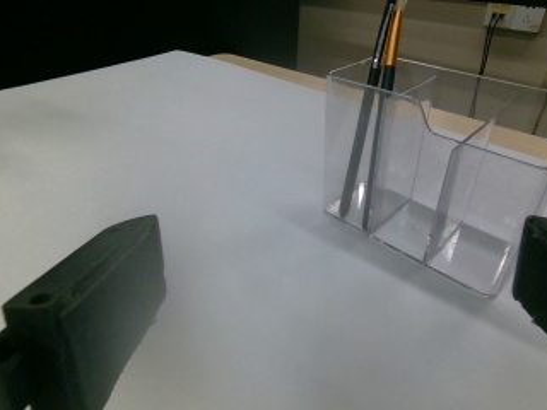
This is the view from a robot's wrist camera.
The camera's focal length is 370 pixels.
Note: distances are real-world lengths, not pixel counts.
Can you measure the spot at [135, 127] to the spot at [151, 287]?
around 36.0 cm
What is the depth value of the spot at [151, 287]?
around 8.5 cm
How far is it from the spot at [489, 299] over to the spot at [376, 284]?
around 6.3 cm
